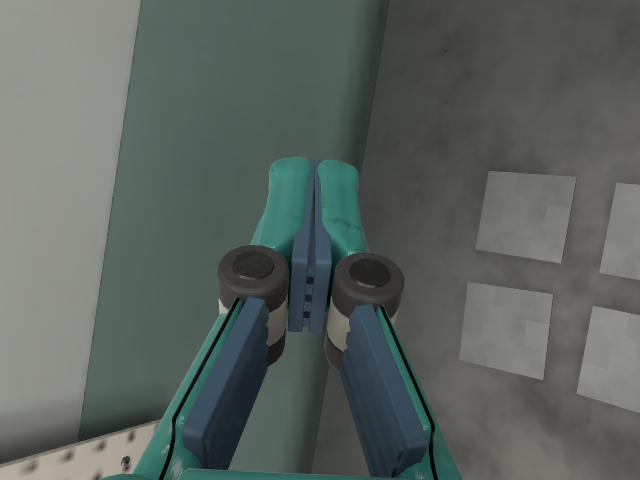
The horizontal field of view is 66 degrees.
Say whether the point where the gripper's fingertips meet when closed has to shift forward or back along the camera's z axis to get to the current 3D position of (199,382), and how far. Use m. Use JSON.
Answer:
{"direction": "back", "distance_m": 0.056}

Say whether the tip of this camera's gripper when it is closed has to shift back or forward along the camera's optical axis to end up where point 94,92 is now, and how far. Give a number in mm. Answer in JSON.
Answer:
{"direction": "forward", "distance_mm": 212}

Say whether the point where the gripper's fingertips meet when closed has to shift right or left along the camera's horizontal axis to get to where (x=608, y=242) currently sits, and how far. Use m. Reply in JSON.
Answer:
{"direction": "right", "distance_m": 0.255}

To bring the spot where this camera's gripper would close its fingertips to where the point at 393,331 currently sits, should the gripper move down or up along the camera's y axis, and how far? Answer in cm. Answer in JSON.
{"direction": "down", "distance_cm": 2.2}

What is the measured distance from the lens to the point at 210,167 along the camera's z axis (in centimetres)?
44.0

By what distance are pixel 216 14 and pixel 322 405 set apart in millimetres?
442

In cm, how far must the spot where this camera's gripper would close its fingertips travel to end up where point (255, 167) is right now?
36.1

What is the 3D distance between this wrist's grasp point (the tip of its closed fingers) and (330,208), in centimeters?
1.8

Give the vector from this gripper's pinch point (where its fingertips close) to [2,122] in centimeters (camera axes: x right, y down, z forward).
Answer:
(-19.5, -6.8, 16.9)

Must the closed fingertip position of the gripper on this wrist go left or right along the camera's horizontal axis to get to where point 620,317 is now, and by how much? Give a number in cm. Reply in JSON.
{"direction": "right", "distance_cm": 26.0}

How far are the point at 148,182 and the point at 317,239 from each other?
31.6 centimetres

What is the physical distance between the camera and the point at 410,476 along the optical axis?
7.8 cm

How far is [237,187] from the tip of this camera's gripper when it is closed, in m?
0.346

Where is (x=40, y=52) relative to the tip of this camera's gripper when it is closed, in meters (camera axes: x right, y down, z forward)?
(-0.178, -0.116, 0.180)

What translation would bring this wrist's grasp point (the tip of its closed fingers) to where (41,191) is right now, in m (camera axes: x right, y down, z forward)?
(-0.185, -0.028, 0.194)

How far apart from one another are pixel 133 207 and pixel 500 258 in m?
0.343

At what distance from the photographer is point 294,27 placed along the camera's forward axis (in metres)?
0.499

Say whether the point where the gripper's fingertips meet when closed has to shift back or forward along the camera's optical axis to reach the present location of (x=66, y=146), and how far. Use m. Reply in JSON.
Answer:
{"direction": "forward", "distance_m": 0.203}

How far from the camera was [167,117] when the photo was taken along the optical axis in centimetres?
39.7

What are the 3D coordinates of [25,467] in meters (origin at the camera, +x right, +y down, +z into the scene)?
(-0.198, 0.153, 0.329)
